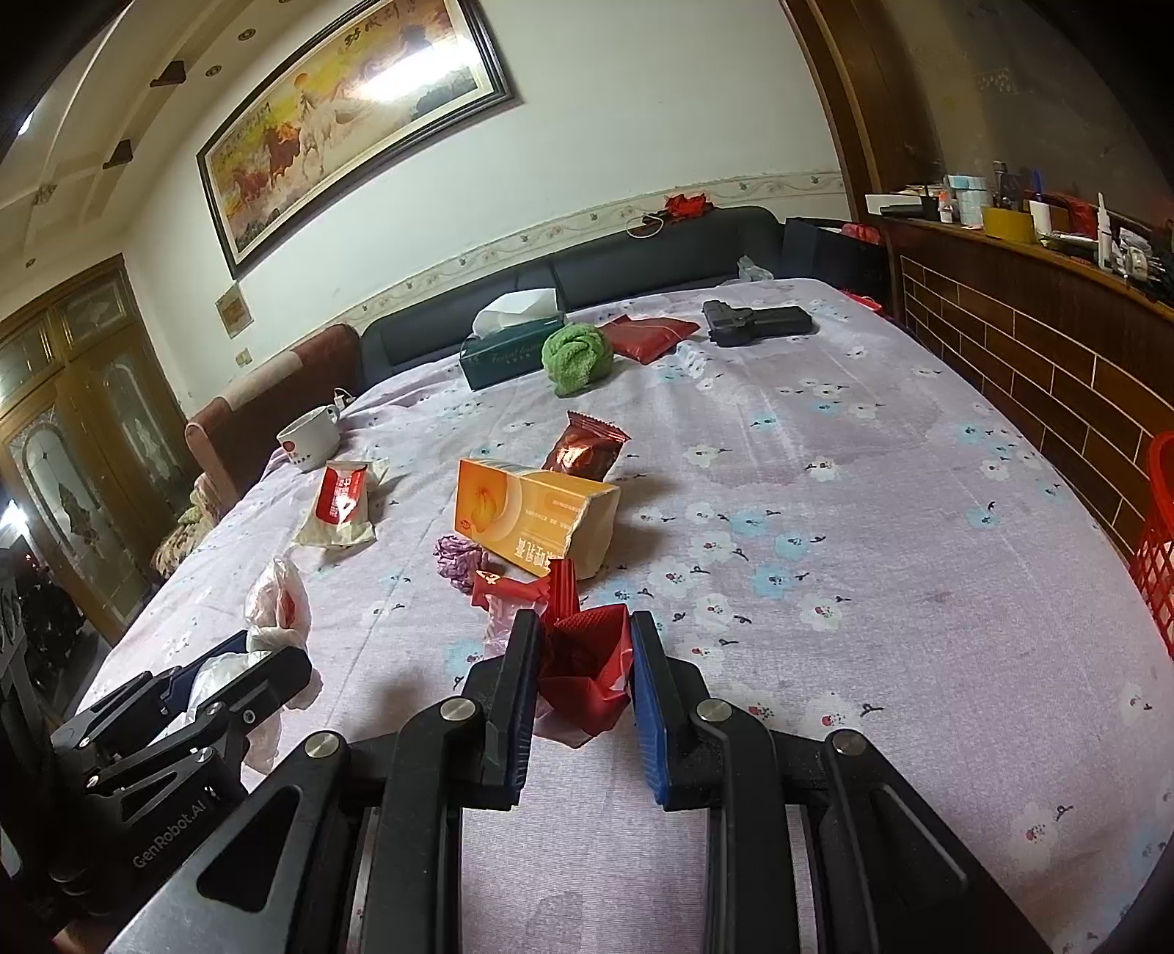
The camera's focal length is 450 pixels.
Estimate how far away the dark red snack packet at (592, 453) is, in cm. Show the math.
Real size ~ 3.5 cm
Endpoints: (559, 438), (612, 463)
Size in the image = sqrt((612 - 559)**2 + (463 - 438)**2) = 59 px
Distance = focal length * real size / size in the image = 450 * 3.5 / 59 = 26.7 cm
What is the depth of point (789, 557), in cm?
19.3
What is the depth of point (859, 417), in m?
0.260
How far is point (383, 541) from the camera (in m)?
0.318
